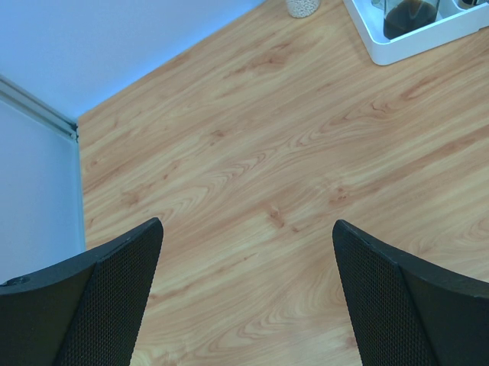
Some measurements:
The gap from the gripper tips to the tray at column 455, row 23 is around 0.422 m.
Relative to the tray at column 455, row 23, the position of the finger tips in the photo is lower.
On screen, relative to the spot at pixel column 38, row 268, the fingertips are higher.
